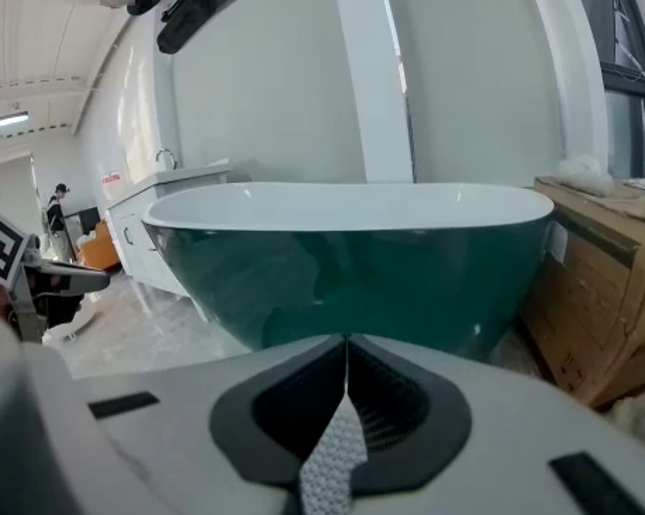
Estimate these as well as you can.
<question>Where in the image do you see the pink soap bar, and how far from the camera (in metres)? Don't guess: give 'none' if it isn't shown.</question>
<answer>none</answer>
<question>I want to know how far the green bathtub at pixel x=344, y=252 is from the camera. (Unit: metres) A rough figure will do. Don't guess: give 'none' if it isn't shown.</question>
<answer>0.35</answer>
